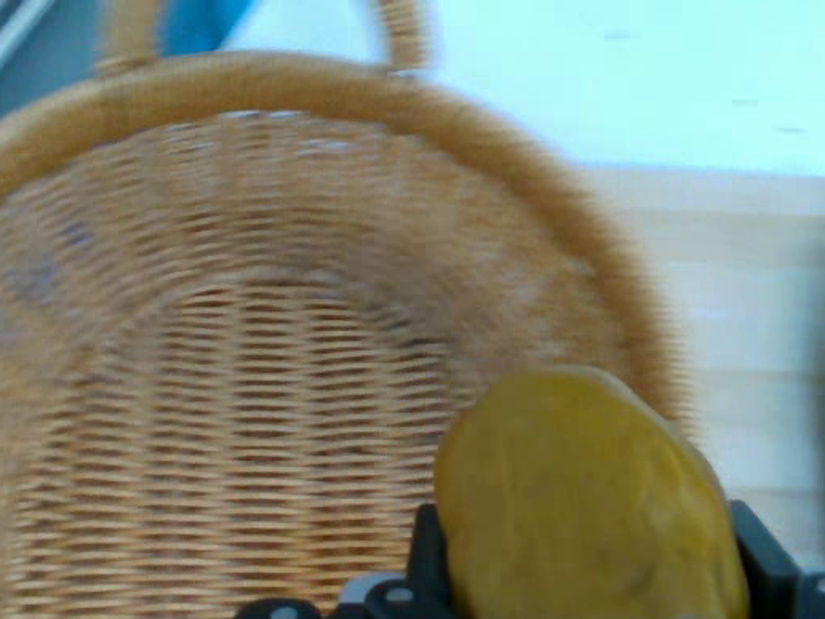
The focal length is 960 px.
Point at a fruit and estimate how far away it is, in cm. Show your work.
Location: (590, 544)
Edges: (448, 557), (730, 523)
Apparent size = √((730 − 448)² + (557 − 523)²) = 284 px
True size ≈ 4.4 cm
Depth = focal length × true size / apparent size = 960 × 4.4 / 284 = 14.9 cm
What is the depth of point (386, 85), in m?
0.328
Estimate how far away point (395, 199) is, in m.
0.359
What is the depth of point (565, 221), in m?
0.323
